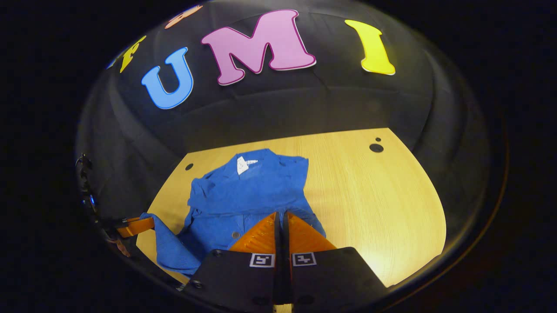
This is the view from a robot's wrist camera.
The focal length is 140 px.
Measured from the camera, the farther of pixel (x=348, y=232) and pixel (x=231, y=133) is pixel (x=231, y=133).
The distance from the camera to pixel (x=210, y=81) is 41 cm.
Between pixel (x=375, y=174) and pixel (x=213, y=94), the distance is 66 cm.
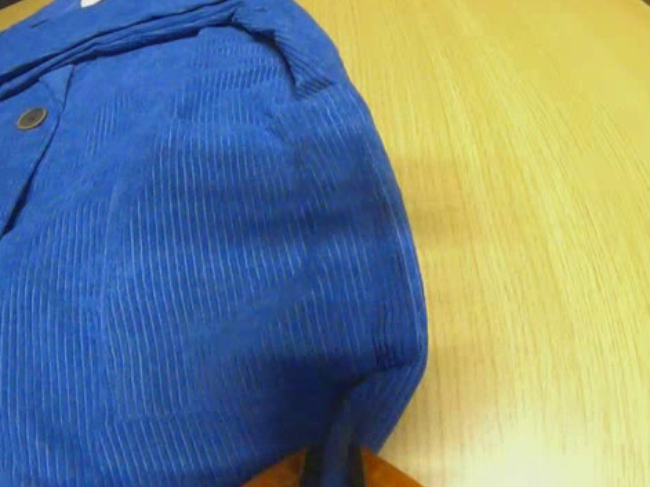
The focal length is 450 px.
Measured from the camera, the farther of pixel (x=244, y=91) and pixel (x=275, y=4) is pixel (x=275, y=4).
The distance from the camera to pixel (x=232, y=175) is 19 cm.
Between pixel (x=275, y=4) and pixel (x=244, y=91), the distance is 11 cm.
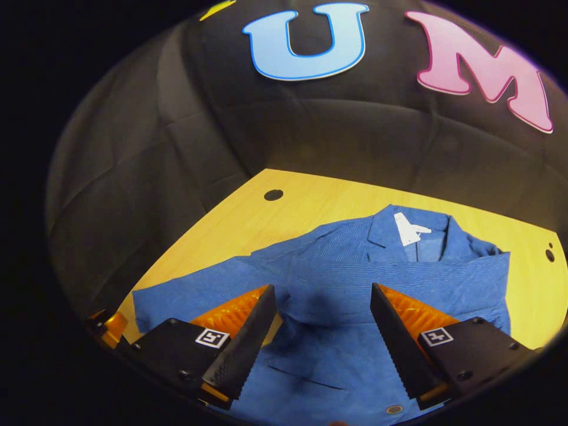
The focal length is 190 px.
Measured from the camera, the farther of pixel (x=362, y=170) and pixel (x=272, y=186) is pixel (x=272, y=186).
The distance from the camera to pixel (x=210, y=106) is 54 cm.
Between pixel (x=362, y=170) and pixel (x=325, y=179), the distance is 12 cm.
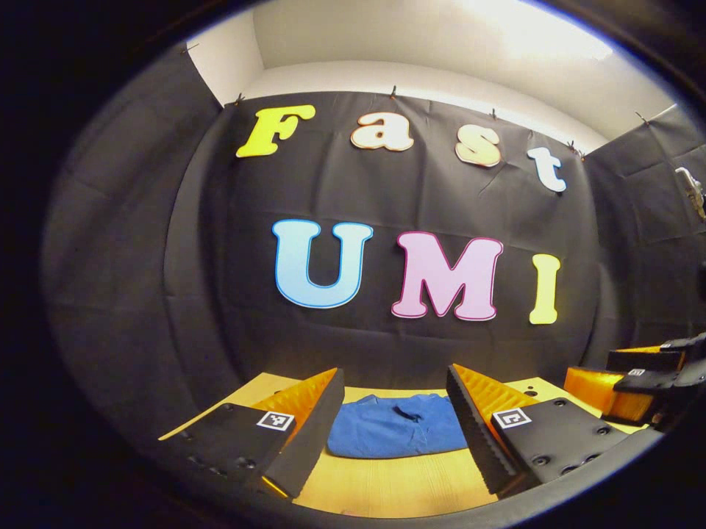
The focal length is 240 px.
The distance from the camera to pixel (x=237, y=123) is 47 cm.
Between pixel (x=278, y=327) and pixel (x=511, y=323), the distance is 50 cm.
